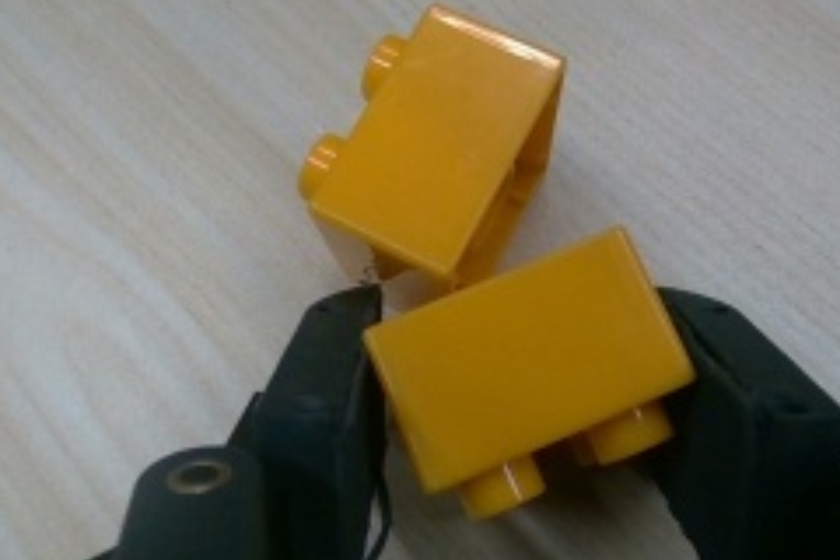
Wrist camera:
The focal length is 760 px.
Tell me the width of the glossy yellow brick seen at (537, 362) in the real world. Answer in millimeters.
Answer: about 17 mm
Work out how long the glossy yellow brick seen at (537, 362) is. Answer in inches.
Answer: about 1.1 in
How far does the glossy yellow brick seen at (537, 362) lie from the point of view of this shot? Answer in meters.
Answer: about 0.077 m
